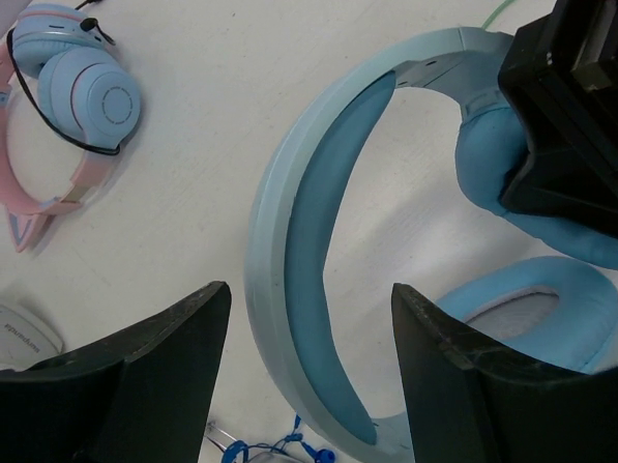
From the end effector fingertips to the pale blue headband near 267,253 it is 0.026 meters.
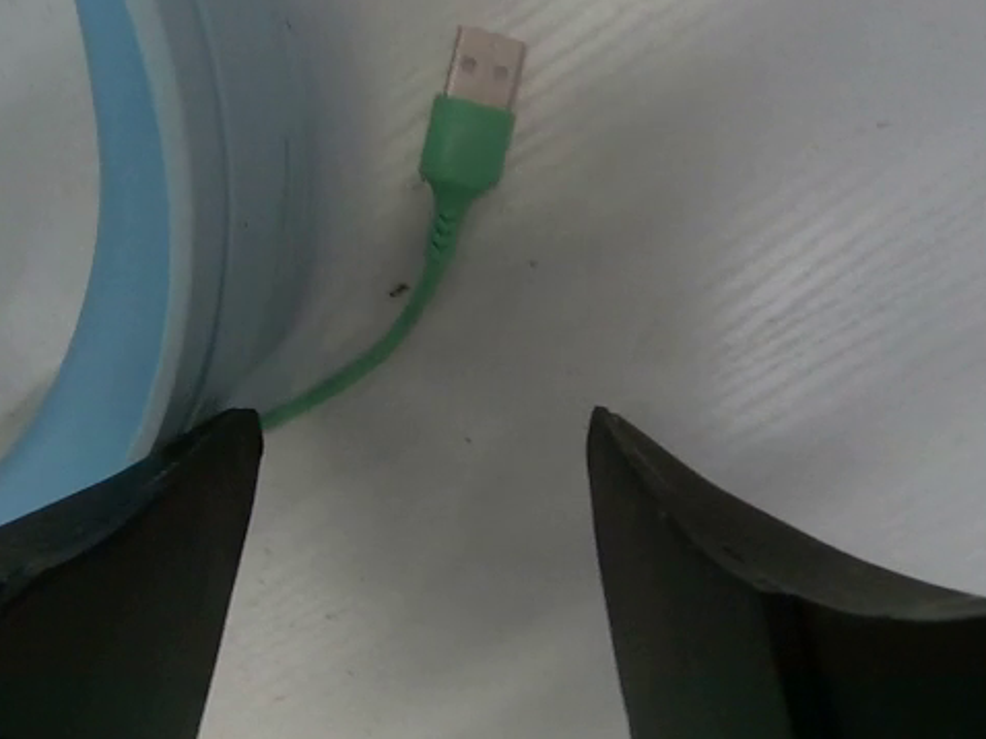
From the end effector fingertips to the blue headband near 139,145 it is 0.069 meters.
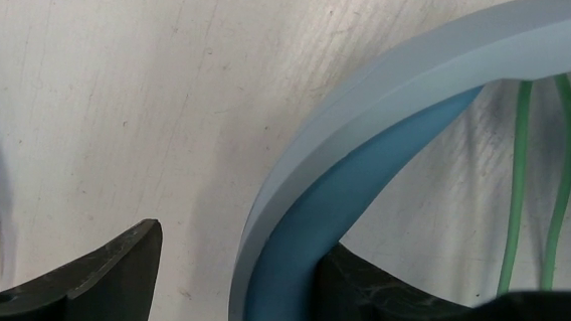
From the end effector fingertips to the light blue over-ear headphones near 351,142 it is 0.083 meters.
